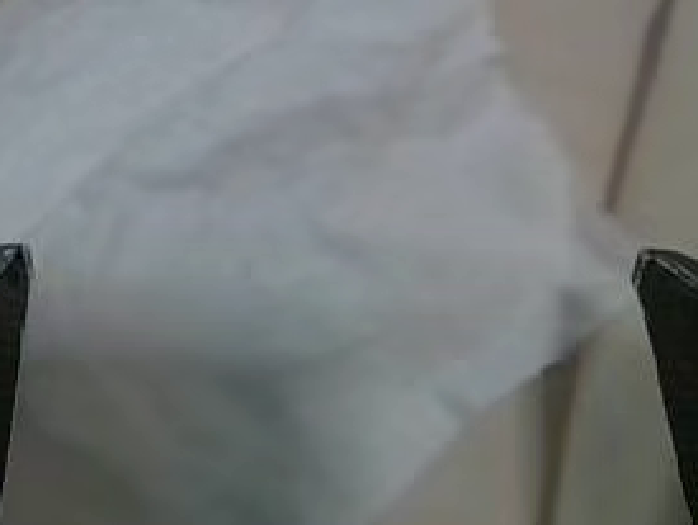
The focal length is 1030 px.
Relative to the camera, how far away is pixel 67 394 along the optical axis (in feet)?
0.395

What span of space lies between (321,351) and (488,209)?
2.9cm

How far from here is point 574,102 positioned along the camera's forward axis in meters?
0.155

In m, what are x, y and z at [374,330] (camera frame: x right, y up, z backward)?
(0.003, -0.008, -0.129)

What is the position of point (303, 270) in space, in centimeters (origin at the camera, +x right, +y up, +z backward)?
(-0.6, -0.1, -12.9)

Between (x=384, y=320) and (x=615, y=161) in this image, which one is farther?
(x=615, y=161)

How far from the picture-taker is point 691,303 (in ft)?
0.342

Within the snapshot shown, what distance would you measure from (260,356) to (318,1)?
50 mm

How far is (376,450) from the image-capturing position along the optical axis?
0.413 ft

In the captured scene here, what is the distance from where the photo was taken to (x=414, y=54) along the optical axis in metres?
0.139

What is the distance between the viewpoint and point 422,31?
0.140m

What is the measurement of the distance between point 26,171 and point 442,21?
60 mm

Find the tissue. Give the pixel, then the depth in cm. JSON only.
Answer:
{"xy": [178, 161], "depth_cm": 13.1}

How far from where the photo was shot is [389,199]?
134 mm

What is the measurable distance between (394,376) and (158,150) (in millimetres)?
41

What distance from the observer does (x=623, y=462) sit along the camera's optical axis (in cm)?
12.3

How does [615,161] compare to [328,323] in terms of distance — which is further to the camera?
[615,161]
